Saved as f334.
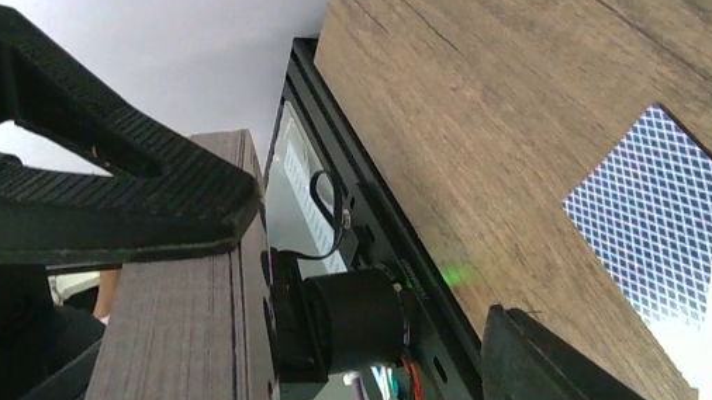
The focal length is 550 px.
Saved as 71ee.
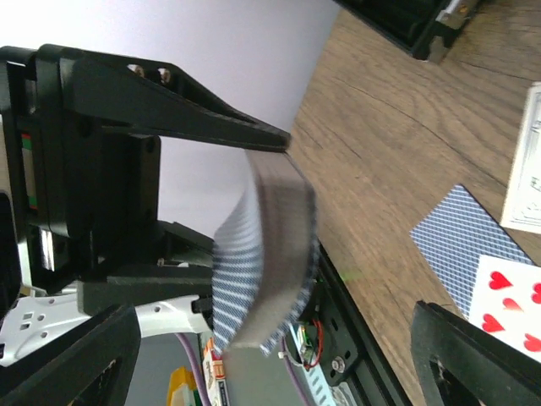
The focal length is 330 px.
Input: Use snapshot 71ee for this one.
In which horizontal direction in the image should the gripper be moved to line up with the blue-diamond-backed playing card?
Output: right
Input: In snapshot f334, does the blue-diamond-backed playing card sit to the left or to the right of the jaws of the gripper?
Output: right
